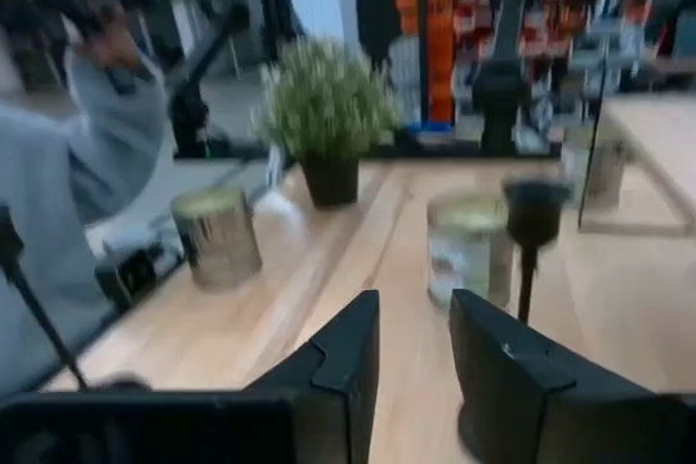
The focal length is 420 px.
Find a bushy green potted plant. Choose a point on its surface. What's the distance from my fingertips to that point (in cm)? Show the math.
Where the fingertips would meet: pixel (412, 306), depth ≈ 10.9 cm
Bushy green potted plant: pixel (325, 115), depth ≈ 48.8 cm
Ahead = object depth − fingertip depth = 48.8 − 10.9 = 37.9 cm
Right of the fingertips ≈ -6.5 cm
Down from the fingertips ≈ -15.9 cm
Distance = √(ahead² + right² + down²) = √(37.9² + (-6.5)² + (-15.9)²) = 41.6 cm
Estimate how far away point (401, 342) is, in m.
0.351
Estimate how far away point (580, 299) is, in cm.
37.9
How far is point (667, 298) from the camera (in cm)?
37.1
